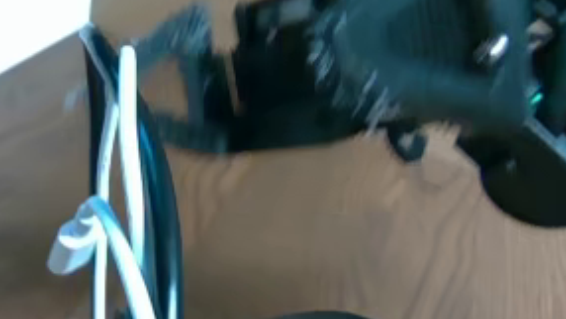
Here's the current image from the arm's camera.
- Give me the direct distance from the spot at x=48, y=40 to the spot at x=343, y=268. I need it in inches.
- 20.9 inches
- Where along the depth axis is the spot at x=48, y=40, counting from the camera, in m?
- 0.889 meters
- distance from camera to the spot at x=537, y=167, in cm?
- 28.8 centimeters
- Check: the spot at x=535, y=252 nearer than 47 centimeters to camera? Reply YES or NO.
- NO
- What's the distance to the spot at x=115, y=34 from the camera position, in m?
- 0.984 meters
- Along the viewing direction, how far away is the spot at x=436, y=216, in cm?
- 81.7 centimeters
